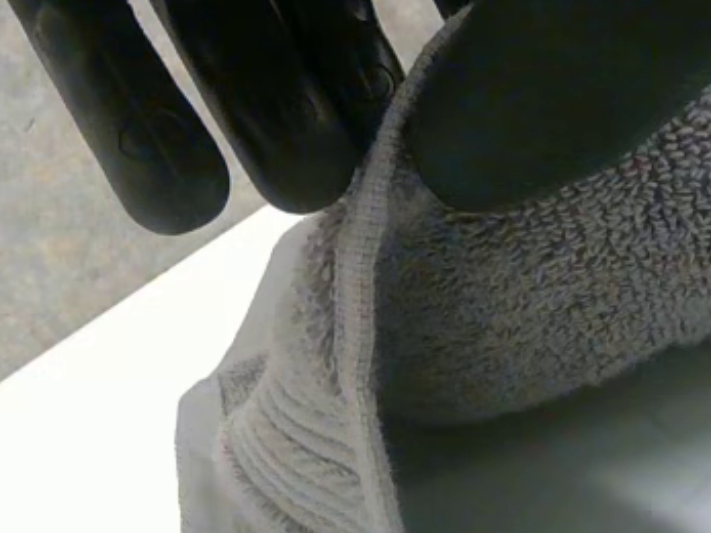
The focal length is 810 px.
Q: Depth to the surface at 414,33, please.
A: I'd estimate 69.6 cm.
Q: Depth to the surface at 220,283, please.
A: I'd estimate 58.8 cm.
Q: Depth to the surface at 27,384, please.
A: I'd estimate 59.2 cm.
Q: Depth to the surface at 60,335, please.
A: I'd estimate 64.5 cm.
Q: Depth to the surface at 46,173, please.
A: I'd estimate 62.3 cm.
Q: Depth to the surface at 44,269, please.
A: I'd estimate 63.5 cm.
